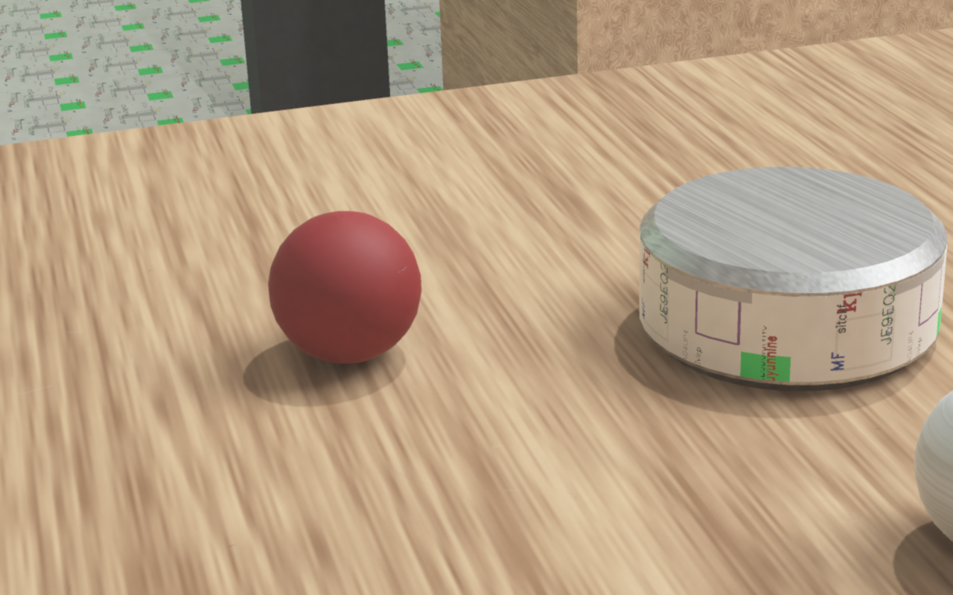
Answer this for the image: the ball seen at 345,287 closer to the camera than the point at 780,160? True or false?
True.
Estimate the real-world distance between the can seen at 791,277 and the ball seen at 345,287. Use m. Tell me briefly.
0.118 metres or so.
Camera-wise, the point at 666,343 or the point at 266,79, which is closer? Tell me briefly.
The nearer one is the point at 666,343.
